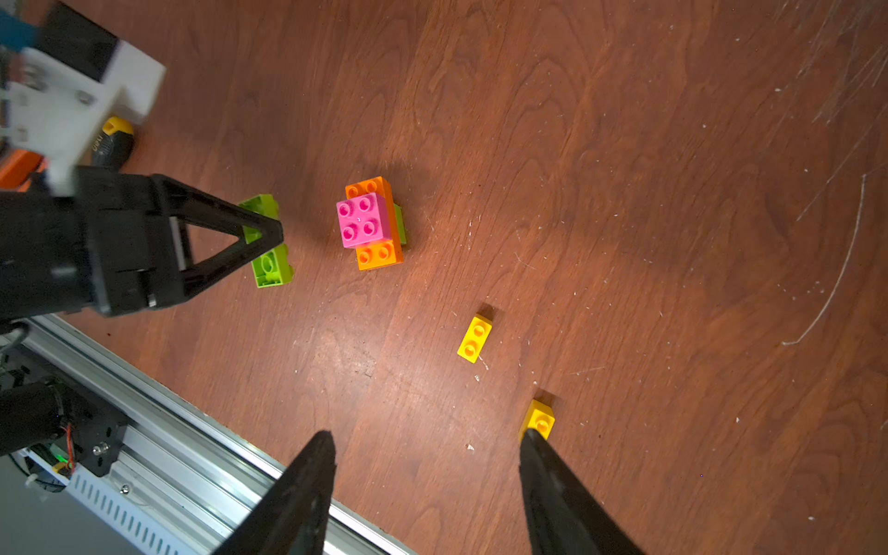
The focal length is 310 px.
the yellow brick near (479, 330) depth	23.9 cm
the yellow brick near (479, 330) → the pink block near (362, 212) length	11.9 cm
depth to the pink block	22.2 cm
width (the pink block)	3.6 cm
